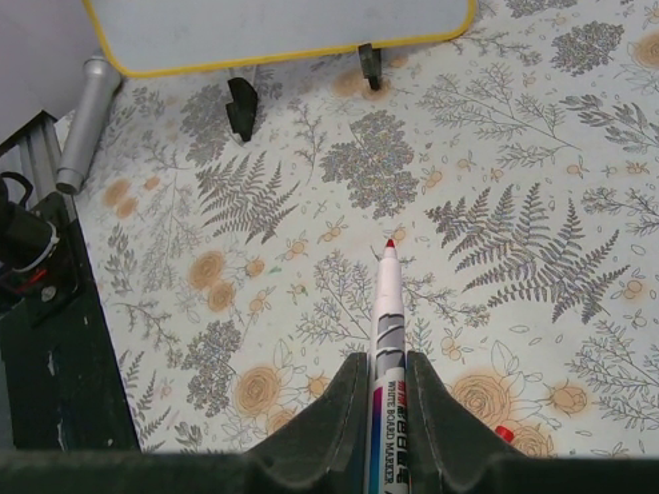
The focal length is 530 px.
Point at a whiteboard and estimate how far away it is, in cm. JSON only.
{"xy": [163, 23], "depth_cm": 46.9}
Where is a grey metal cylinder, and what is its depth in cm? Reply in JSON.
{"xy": [102, 76], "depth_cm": 69.8}
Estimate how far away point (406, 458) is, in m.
0.110
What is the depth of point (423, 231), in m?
0.411
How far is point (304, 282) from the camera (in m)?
0.433
